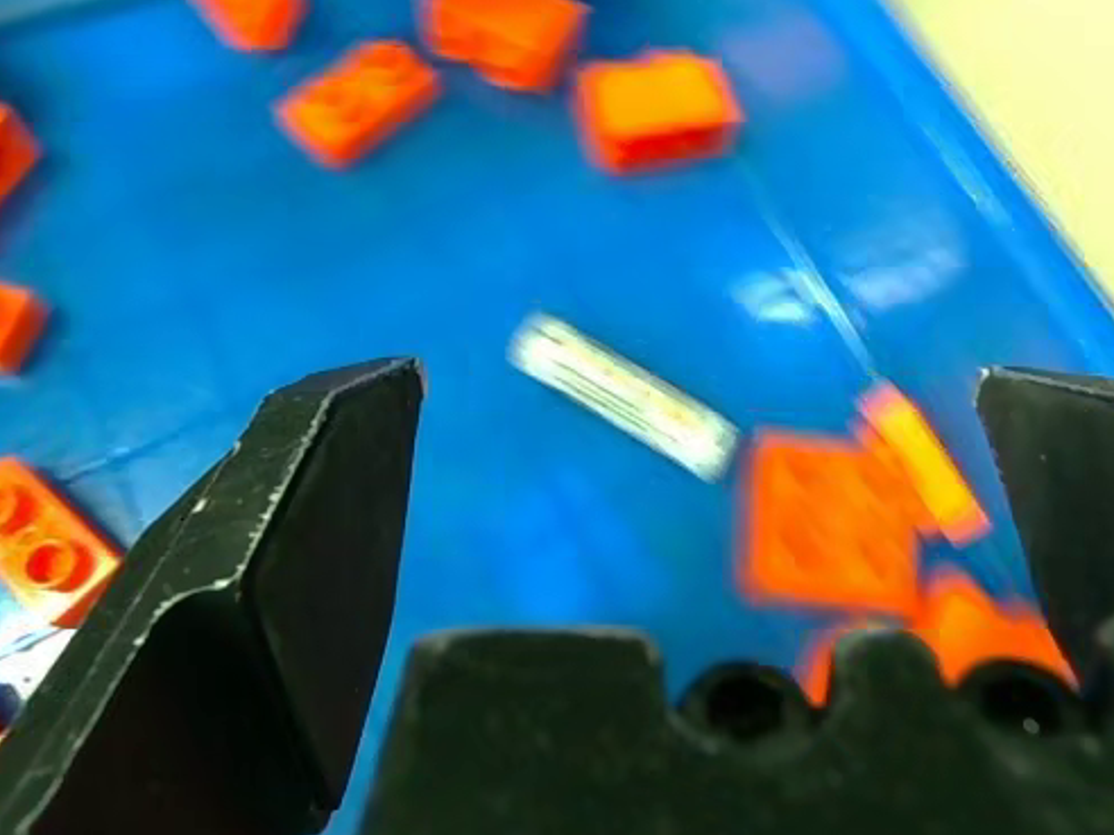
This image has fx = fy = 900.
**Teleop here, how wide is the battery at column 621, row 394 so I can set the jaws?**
0.014 m.

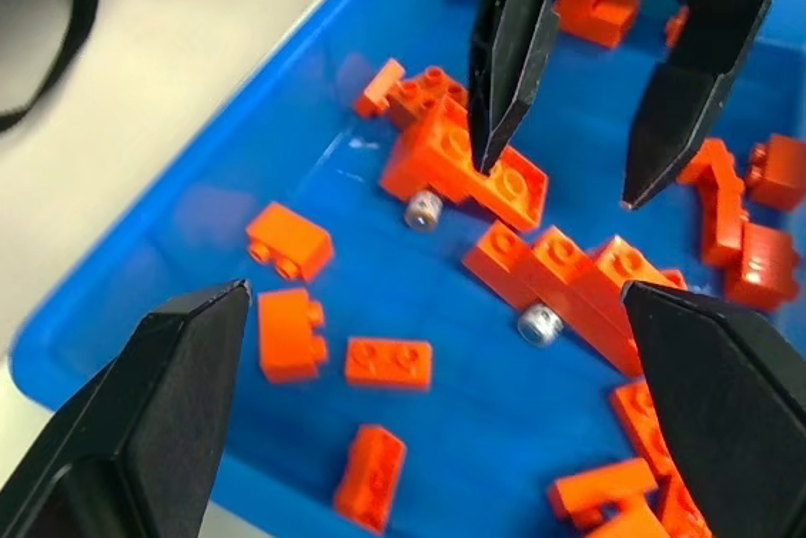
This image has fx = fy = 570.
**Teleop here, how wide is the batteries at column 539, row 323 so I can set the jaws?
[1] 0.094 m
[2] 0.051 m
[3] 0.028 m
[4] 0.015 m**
[4]

